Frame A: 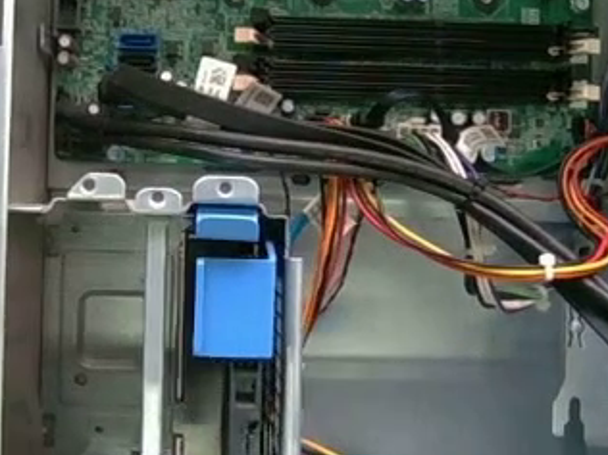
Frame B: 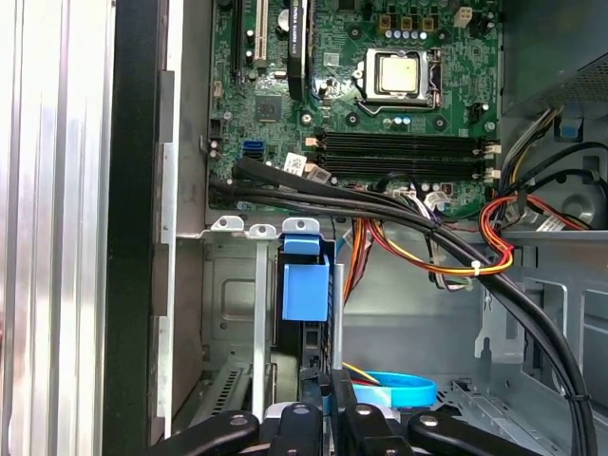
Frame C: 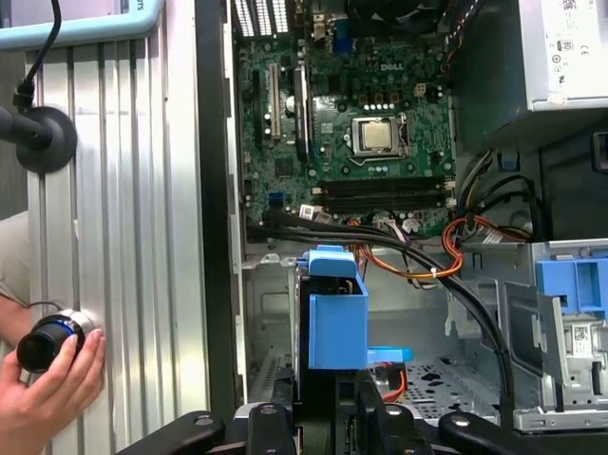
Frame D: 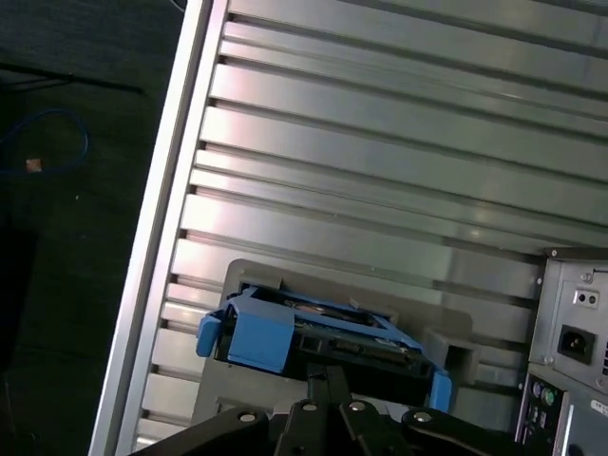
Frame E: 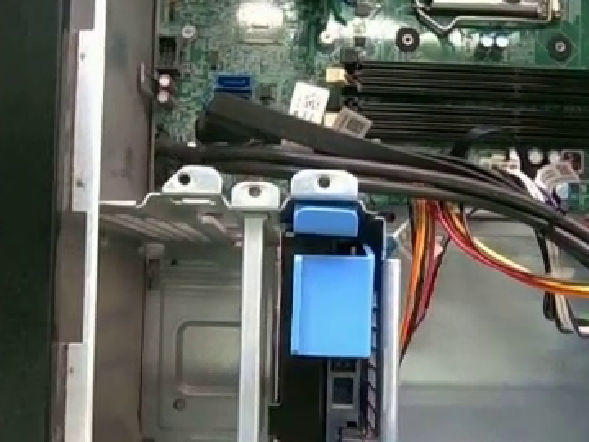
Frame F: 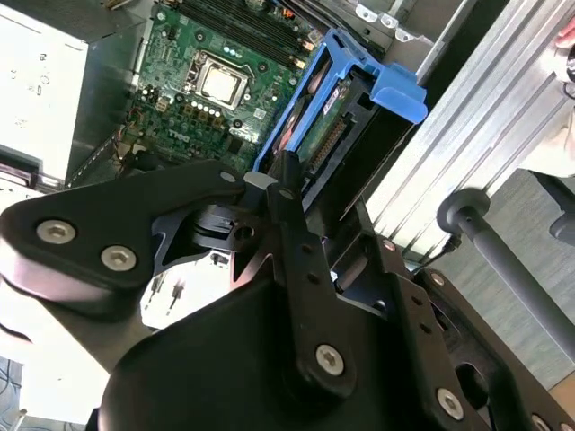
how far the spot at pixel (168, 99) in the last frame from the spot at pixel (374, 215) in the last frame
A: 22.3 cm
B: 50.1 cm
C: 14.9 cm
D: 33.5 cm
D: 33.5 cm
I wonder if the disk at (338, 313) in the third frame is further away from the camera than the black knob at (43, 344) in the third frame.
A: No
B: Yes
A: No
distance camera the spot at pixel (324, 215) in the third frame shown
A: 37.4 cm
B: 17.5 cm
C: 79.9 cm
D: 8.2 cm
A: 37.4 cm
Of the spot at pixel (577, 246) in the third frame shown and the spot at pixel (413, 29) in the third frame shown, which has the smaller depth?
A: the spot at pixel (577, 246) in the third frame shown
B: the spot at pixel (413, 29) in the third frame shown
A: the spot at pixel (577, 246) in the third frame shown
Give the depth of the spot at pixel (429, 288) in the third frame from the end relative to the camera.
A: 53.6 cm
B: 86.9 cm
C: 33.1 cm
C: 33.1 cm
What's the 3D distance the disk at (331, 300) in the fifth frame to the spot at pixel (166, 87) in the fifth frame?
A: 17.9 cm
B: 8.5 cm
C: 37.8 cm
A: 17.9 cm
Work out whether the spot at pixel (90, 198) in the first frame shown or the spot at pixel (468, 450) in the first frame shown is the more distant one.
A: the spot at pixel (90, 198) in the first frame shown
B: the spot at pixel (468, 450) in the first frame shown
B: the spot at pixel (468, 450) in the first frame shown
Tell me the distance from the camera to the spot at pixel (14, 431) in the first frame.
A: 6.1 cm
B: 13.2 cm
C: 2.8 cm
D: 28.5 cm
D: 28.5 cm
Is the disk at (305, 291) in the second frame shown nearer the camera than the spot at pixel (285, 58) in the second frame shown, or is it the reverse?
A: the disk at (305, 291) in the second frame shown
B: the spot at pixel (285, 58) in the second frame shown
A: the disk at (305, 291) in the second frame shown
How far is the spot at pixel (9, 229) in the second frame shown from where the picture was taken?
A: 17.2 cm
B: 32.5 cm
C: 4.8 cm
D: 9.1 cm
B: 32.5 cm
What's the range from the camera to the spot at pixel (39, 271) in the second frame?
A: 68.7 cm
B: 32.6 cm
B: 32.6 cm
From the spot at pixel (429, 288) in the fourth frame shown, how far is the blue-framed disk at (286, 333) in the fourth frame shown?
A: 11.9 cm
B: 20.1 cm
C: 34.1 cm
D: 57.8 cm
B: 20.1 cm
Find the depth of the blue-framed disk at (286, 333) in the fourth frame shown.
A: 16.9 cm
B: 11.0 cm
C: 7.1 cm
A: 16.9 cm
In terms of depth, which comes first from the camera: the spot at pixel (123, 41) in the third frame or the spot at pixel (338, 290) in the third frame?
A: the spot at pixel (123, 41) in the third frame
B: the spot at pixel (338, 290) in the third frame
B: the spot at pixel (338, 290) in the third frame
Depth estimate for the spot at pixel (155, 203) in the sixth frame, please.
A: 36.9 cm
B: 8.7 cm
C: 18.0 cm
B: 8.7 cm
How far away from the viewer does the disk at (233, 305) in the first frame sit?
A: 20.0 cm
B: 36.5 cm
A: 20.0 cm
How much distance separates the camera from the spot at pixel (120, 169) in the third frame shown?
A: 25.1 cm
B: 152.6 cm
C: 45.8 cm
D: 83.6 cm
C: 45.8 cm
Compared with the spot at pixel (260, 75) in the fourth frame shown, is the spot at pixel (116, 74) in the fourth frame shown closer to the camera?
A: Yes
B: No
B: No
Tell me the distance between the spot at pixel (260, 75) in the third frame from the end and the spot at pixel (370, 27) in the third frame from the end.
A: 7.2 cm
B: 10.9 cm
B: 10.9 cm
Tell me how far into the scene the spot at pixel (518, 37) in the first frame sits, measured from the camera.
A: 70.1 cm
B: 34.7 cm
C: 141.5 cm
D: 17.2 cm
B: 34.7 cm
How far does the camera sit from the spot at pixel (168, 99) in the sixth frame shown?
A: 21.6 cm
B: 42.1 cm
B: 42.1 cm
